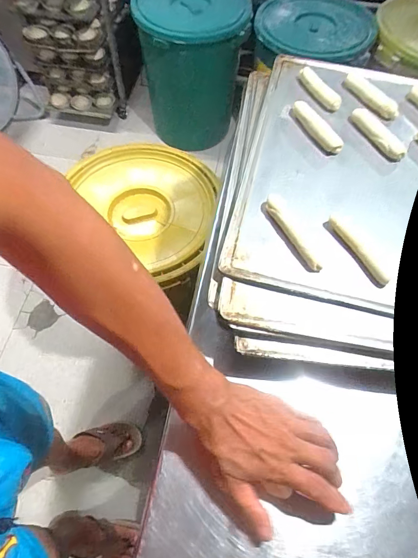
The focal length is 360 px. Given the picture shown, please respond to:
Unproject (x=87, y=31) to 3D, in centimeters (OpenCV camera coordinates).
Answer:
(-49.2, -99.6, 145.9)

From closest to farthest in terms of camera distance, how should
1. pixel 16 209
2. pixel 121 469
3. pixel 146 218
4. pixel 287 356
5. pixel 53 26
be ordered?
pixel 16 209 → pixel 287 356 → pixel 146 218 → pixel 121 469 → pixel 53 26

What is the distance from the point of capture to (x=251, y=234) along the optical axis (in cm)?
45.0

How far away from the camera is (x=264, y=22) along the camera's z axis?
1.440m

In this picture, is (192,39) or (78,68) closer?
(192,39)

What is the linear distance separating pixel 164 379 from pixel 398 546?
11.35 inches

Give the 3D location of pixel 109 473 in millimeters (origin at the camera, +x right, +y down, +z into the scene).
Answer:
(-298, 582, 1085)

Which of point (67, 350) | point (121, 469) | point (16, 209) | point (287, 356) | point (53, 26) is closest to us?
point (16, 209)

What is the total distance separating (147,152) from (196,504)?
0.875 m

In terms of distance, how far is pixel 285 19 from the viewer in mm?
1362

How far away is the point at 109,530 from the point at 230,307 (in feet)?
2.988

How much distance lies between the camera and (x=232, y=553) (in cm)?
34.4

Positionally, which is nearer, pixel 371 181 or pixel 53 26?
pixel 371 181

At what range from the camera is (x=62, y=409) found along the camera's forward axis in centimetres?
116.8

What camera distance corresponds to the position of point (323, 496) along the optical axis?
328 millimetres

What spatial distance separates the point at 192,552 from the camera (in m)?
0.345

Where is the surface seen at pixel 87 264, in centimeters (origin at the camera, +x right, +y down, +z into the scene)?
(-8.9, -1.0, 26.5)

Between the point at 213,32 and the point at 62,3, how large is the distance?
0.588m

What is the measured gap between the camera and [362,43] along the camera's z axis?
1.309 m

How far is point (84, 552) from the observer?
3.098ft

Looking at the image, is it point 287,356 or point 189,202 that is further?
point 189,202

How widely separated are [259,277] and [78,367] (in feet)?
3.330

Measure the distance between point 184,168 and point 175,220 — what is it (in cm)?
16.4
